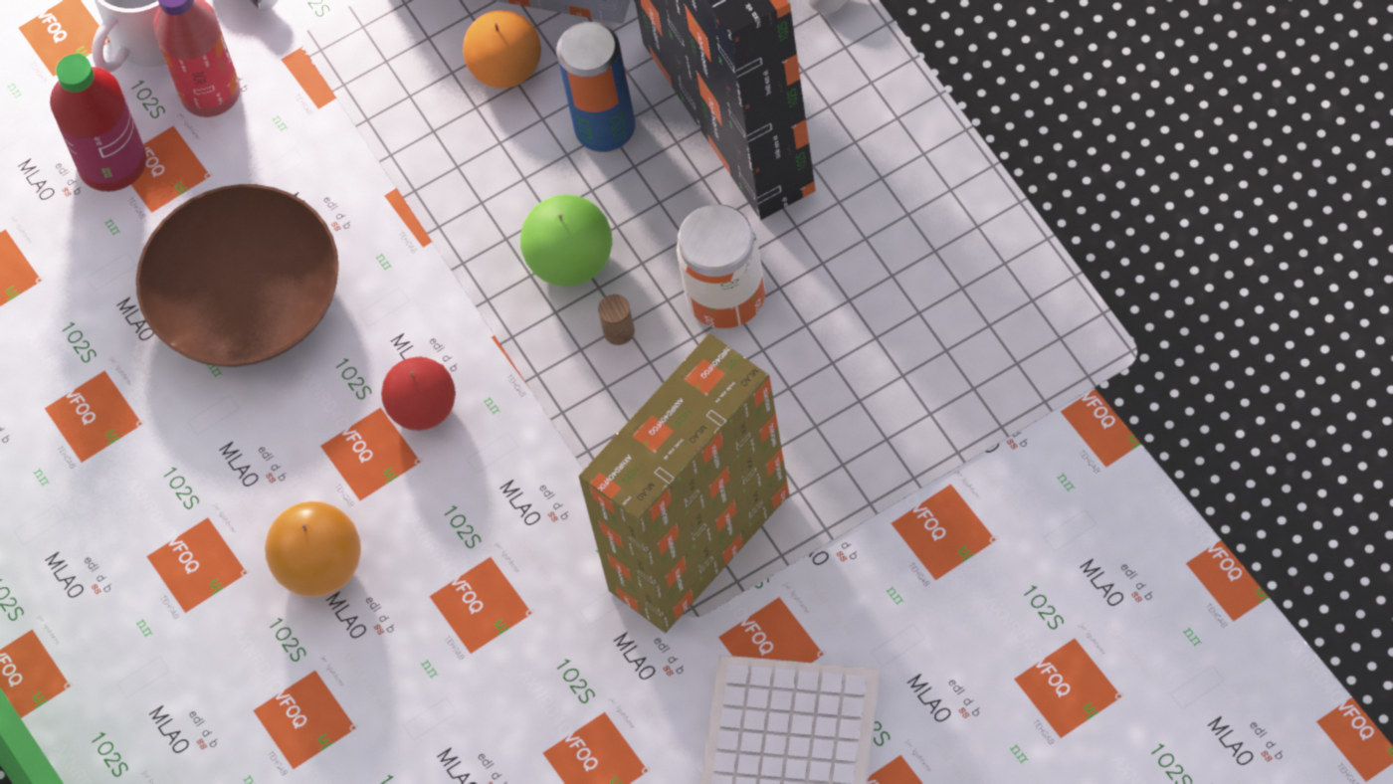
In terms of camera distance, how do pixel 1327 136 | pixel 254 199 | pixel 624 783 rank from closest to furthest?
pixel 624 783 → pixel 254 199 → pixel 1327 136

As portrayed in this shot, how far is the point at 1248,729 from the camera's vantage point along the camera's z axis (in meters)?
3.48

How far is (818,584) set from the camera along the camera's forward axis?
11.709 feet

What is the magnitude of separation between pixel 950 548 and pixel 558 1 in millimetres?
619

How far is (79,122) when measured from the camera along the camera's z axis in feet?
12.14

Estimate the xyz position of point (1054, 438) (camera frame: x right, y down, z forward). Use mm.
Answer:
(293, 38, 3609)

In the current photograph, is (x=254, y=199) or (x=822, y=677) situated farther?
(x=254, y=199)

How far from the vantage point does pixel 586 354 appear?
3.68 m

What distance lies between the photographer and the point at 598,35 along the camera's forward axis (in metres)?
3.67

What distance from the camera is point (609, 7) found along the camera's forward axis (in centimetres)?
380.5

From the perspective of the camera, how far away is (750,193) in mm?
3704

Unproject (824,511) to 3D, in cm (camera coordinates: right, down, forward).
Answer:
(10.4, 9.8, 359.6)

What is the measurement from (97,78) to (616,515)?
2.097 feet

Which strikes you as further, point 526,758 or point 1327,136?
point 1327,136

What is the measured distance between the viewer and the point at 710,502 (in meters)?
3.47

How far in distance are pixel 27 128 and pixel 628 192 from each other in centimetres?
53.4

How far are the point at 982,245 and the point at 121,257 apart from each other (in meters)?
0.73
